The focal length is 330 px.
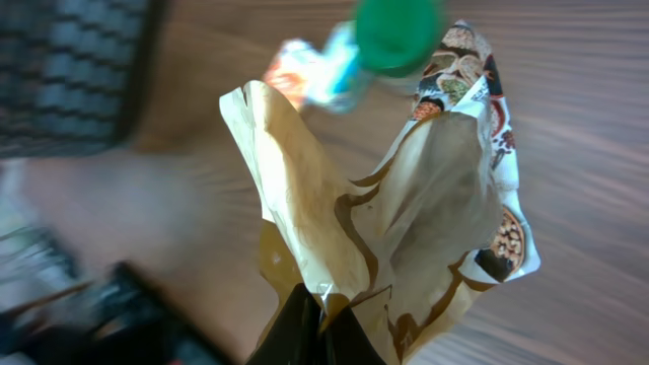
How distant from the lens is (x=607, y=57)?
24.2 centimetres

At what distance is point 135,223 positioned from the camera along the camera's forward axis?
0.504 meters

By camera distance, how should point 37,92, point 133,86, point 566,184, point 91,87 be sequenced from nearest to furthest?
point 566,184 < point 37,92 < point 91,87 < point 133,86

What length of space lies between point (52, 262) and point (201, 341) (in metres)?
0.428

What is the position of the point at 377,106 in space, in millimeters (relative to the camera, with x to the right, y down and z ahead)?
(55, -73, 325)

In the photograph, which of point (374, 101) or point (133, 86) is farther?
point (133, 86)

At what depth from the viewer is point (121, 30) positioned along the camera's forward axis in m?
0.420

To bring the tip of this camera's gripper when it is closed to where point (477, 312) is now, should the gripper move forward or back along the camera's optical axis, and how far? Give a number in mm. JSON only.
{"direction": "forward", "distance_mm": 183}

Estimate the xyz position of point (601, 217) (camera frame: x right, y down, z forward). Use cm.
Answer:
(20.8, 2.7, 24.1)

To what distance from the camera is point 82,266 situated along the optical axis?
1.886 ft

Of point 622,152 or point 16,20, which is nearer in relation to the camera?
point 622,152

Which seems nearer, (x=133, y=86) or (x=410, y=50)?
(x=410, y=50)

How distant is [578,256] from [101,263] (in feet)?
2.107

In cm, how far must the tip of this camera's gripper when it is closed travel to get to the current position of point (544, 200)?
24.1

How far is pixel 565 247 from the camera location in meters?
0.251

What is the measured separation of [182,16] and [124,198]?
290mm

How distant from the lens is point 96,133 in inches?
17.85

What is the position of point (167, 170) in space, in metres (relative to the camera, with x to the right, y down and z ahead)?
(-0.221, -0.014, 0.471)

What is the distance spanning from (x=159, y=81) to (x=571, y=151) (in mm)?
505

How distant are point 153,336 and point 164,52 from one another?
0.391 metres

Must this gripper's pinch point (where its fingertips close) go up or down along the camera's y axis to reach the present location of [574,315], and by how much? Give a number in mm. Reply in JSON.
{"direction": "down", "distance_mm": 68}

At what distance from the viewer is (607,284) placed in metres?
0.239

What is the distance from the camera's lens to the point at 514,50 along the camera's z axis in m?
0.270

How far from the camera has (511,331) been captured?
0.874 ft

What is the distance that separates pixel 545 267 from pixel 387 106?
0.190 m

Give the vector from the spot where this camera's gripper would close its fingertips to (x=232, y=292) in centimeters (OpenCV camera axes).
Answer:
(-11.0, 10.4, 31.3)

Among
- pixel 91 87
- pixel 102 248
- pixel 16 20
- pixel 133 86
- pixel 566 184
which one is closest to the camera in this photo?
pixel 566 184
